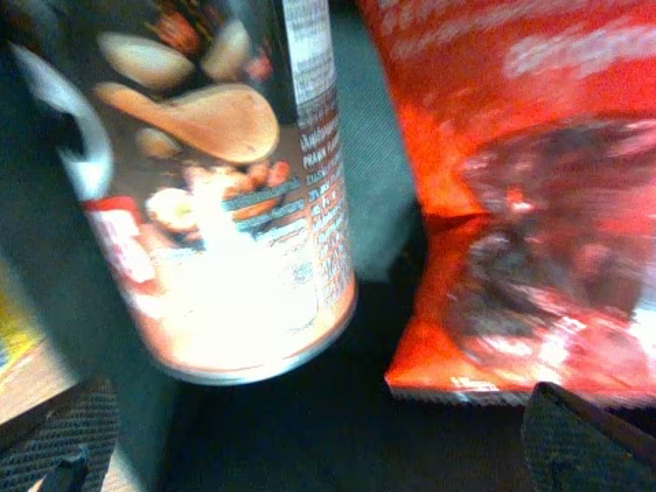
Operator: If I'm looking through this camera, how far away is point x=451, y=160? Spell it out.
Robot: One hundred twelve millimetres.
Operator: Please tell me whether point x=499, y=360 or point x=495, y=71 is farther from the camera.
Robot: Point x=499, y=360.
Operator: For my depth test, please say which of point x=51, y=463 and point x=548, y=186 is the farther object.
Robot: Point x=548, y=186.
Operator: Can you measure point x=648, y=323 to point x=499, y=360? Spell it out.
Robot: Thirty-six millimetres.
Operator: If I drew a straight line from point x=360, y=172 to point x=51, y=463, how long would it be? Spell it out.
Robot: One hundred ten millimetres.
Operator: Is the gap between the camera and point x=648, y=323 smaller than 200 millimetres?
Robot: Yes.
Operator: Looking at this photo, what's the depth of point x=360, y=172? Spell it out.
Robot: One hundred forty-five millimetres.
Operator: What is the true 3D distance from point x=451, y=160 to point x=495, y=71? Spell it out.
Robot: Twenty-four millimetres.
